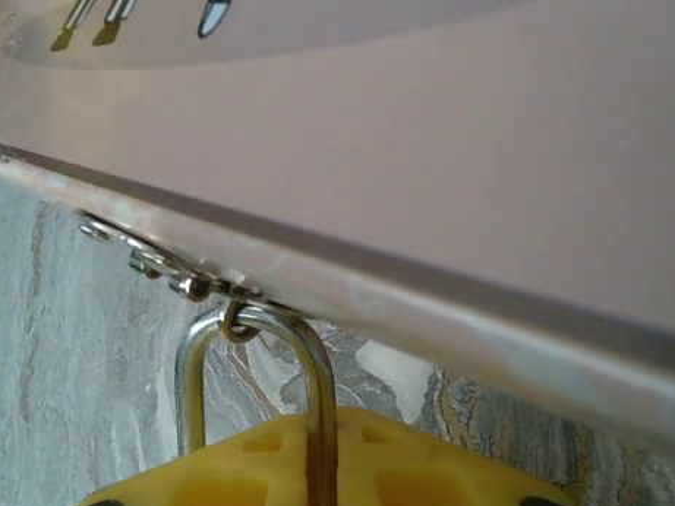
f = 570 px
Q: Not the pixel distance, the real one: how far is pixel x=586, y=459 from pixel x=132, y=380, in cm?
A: 13.7
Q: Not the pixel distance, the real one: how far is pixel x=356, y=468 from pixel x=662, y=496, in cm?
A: 5.4
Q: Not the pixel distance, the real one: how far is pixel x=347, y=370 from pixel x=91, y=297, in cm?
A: 12.6
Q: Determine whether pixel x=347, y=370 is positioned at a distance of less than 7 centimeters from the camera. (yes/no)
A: no
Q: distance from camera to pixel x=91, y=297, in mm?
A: 216
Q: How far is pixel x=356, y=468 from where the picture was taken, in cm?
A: 7.2
